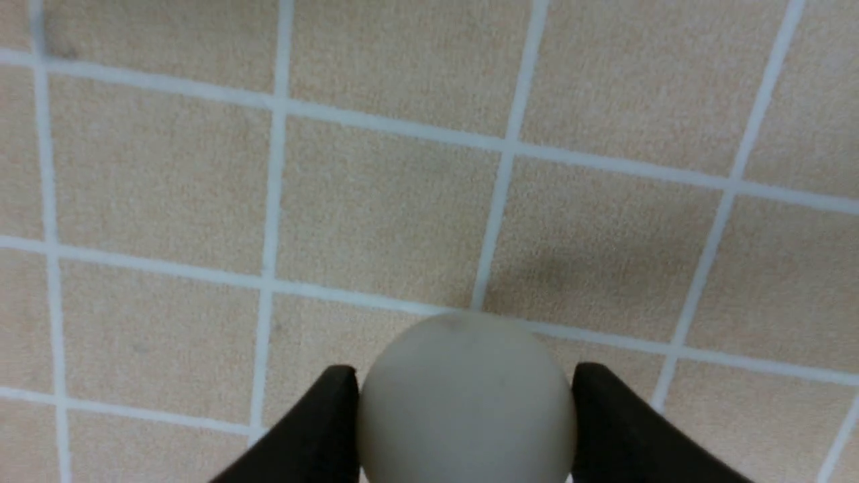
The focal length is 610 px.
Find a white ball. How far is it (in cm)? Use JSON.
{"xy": [466, 410], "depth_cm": 9.9}
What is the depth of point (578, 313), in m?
0.140
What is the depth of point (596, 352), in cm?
14.4
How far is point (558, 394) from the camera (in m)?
0.107
